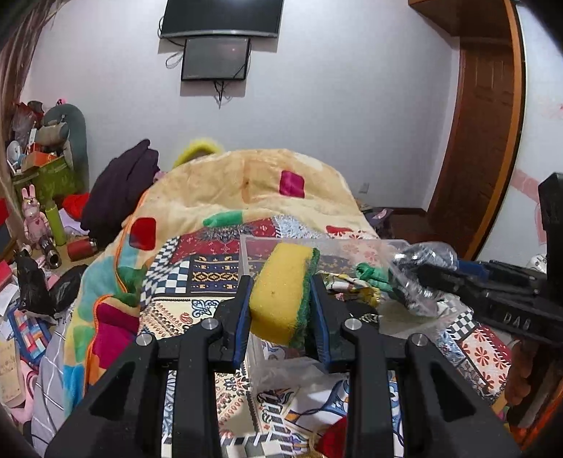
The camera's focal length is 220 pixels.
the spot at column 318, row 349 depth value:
7.8 cm.
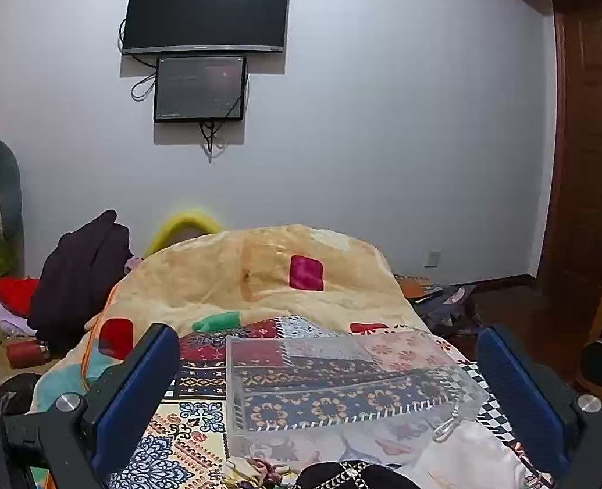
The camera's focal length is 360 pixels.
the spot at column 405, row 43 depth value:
154.9 cm.
